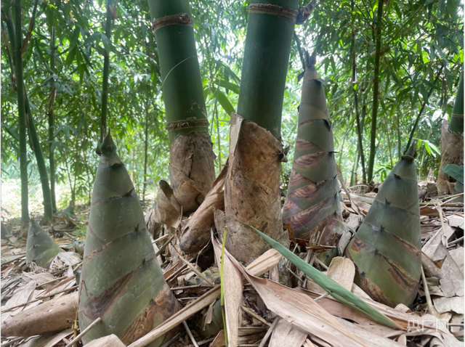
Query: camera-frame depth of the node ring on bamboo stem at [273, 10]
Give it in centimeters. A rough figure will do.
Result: 69 cm
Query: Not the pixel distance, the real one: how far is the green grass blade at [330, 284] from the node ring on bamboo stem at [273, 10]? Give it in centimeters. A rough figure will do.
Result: 47 cm
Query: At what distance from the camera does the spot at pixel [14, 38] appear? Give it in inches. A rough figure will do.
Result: 24 in
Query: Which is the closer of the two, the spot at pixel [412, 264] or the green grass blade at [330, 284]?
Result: the green grass blade at [330, 284]
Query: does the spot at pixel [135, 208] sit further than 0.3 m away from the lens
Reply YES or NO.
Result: YES
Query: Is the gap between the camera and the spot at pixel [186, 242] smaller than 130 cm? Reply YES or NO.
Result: YES
